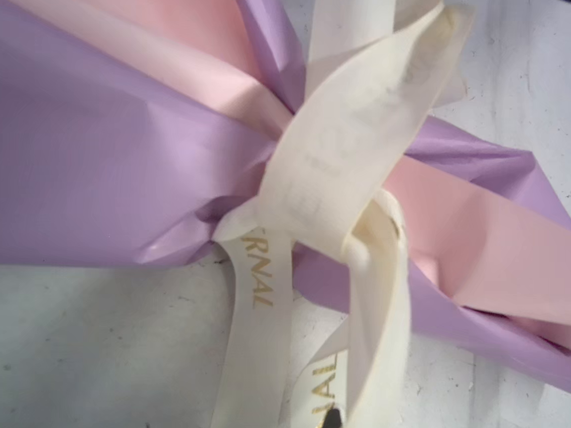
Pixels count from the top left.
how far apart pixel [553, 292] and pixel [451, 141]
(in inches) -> around 3.0 inches
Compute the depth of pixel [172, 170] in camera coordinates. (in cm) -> around 9.7 centimeters
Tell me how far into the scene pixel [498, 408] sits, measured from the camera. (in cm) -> around 16.0 centimeters
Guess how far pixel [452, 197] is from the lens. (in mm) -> around 105 millimeters
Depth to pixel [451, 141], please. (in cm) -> around 13.9 centimeters
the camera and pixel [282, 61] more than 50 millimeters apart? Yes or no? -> yes
